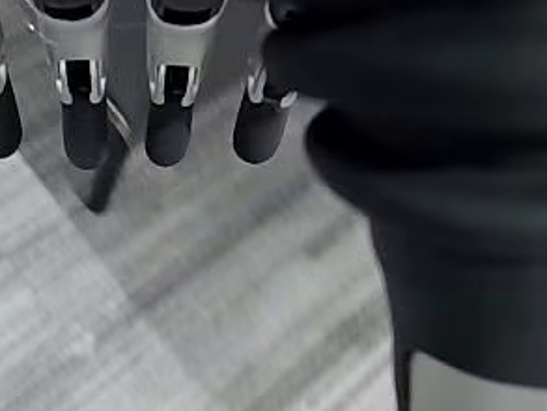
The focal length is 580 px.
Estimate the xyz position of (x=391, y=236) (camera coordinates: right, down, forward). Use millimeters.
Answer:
(13, 4, 69)

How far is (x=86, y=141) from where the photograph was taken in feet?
0.571

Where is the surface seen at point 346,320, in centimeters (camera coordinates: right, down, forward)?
(8.6, 14.1, 72.4)

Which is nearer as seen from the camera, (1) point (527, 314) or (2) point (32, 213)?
(1) point (527, 314)

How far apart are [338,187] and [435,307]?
1.8cm

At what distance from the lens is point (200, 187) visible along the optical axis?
71.7 centimetres

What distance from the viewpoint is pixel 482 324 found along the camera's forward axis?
0.066 metres

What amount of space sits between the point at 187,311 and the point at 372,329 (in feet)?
0.765

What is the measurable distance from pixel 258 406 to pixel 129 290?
0.195 metres

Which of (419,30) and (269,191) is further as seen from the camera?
(269,191)

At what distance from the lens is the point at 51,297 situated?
0.594 m

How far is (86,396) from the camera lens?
1.873 ft

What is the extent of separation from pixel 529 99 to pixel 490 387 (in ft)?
0.106

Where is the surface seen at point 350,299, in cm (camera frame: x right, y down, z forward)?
(9.2, 11.8, 73.7)

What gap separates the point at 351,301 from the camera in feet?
2.418

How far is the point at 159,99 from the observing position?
16.5cm

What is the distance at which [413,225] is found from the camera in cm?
6.5

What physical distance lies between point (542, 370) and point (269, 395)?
0.617m

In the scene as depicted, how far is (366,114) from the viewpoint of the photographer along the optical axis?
65 millimetres

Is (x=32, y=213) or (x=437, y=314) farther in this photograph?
(x=32, y=213)

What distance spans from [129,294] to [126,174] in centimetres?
14.7
